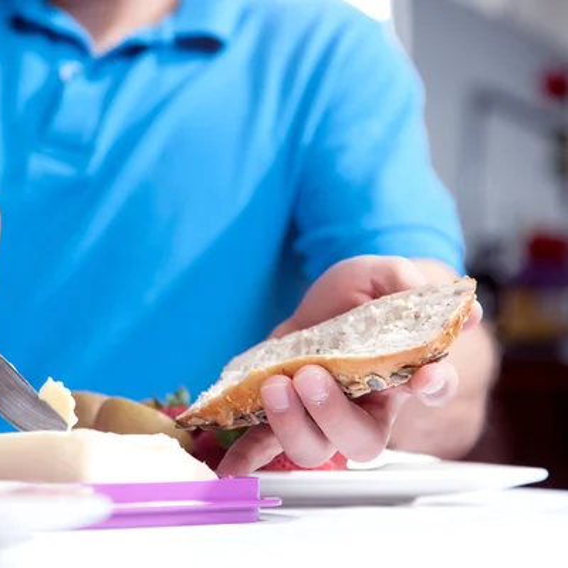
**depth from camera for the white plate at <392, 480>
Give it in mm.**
875

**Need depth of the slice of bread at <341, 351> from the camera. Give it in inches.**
35.1

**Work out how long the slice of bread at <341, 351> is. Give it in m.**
0.166

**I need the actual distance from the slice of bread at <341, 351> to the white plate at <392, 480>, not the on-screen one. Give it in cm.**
7.1

